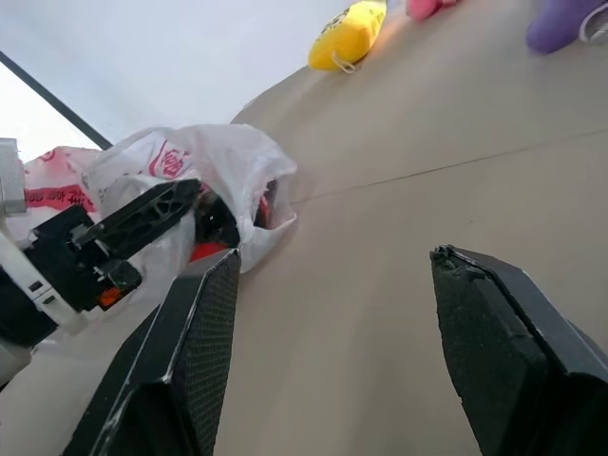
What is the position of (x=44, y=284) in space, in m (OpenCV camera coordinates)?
(-0.126, 0.028, 0.184)

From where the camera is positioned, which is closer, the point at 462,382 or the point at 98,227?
the point at 462,382

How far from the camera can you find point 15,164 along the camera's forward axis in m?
0.19

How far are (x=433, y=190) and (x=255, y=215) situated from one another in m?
0.12

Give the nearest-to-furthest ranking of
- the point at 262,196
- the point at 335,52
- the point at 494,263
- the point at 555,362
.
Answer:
the point at 555,362 → the point at 494,263 → the point at 262,196 → the point at 335,52

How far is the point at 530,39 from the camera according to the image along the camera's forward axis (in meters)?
0.22

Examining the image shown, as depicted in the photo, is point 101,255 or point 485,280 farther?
point 101,255

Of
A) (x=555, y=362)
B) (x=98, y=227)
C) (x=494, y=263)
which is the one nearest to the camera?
(x=555, y=362)

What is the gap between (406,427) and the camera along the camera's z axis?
0.09 m

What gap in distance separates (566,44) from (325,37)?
0.30 meters

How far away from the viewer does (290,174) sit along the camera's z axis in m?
0.32

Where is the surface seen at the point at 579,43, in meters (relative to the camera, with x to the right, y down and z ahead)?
(0.150, -0.098, 0.197)

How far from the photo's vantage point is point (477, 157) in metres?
0.19

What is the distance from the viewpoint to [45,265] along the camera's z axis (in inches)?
7.31

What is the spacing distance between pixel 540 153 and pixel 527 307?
12.7 centimetres

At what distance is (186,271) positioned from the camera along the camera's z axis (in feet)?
0.27

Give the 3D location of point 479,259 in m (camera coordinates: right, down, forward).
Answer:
(0.039, 0.007, 0.081)

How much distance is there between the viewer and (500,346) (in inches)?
2.51

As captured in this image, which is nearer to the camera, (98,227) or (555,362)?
(555,362)

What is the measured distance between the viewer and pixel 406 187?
209mm

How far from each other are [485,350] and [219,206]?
214 millimetres

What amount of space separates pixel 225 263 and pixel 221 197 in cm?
16.7
